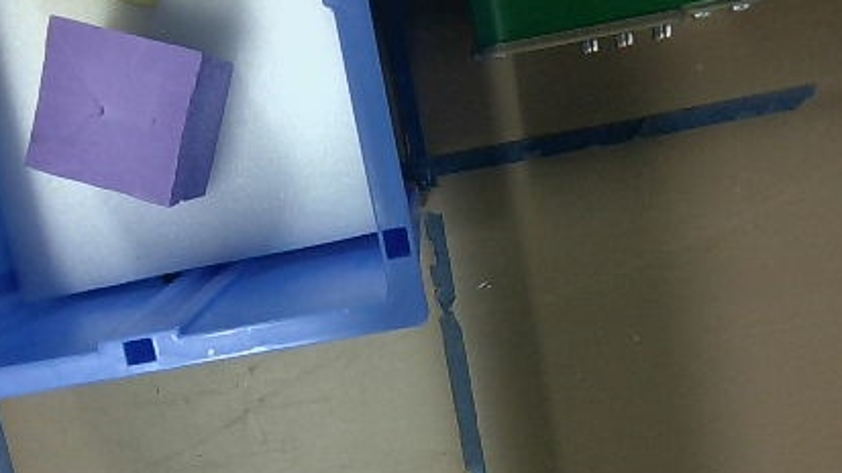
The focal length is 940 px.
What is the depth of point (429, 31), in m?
0.436
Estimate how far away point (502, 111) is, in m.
0.442
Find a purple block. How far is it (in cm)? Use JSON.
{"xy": [129, 107], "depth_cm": 35.6}
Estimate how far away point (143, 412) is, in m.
0.483
